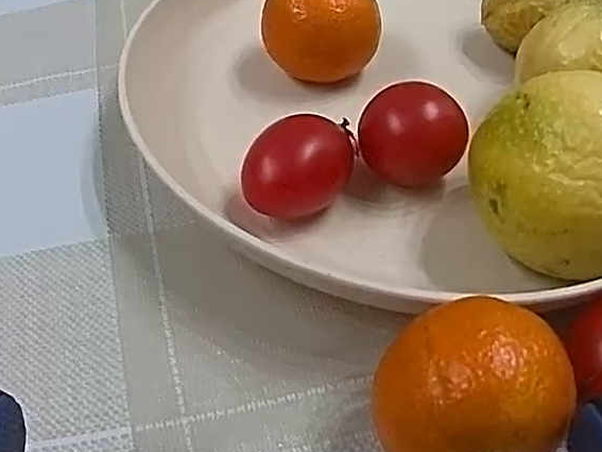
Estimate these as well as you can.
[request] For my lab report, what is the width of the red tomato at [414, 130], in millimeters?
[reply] 35 millimeters.
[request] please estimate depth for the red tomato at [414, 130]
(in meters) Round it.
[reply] 0.20 meters.
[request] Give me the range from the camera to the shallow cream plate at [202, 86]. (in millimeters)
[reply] 261 millimeters.
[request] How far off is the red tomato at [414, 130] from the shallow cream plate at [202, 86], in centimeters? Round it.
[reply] 10 centimeters.
